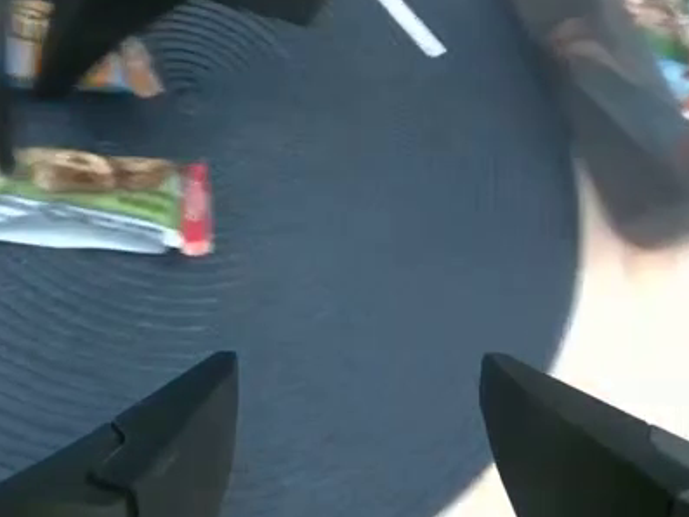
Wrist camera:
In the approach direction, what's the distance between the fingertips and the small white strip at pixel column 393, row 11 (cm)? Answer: 21.5 cm
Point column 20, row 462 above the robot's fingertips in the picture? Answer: no
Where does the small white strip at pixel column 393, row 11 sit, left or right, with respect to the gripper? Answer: right
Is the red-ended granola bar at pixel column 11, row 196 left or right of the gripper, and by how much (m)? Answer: left by 0.111 m
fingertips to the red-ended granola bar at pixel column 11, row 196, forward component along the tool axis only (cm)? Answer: 9.3 cm
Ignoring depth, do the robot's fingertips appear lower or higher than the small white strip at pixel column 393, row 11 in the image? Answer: lower
